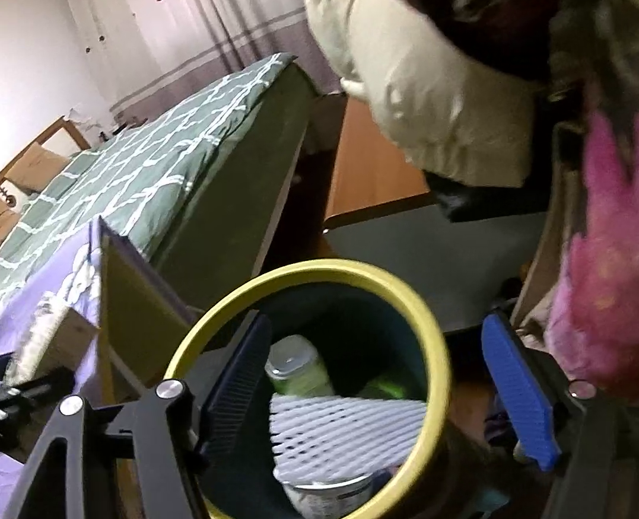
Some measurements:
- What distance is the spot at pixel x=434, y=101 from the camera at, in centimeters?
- Approx. 15.3 cm.
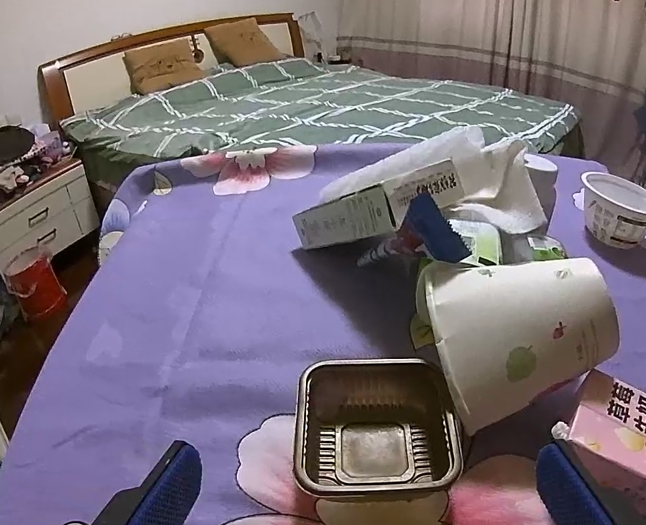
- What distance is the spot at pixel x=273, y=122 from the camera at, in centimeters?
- Approx. 142.2 cm.
